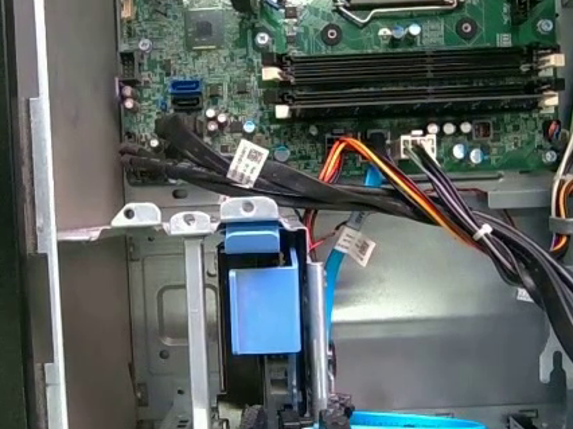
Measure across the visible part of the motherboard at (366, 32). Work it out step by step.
Actual span ≈ 24.2 cm
Edges: (119, 32), (554, 32)
Span in the image = 554 - 119 = 435 px
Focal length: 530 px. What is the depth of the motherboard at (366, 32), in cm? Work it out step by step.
Distance from the camera = focal length · actual span / span in the image = 530 · 24.2 / 435 = 29.5 cm
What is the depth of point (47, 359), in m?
0.152
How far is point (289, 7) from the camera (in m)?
0.294
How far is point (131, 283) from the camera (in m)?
0.315
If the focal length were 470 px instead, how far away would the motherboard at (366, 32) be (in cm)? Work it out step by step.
Distance from the camera = focal length · actual span / span in the image = 470 · 24.2 / 435 = 26.1 cm
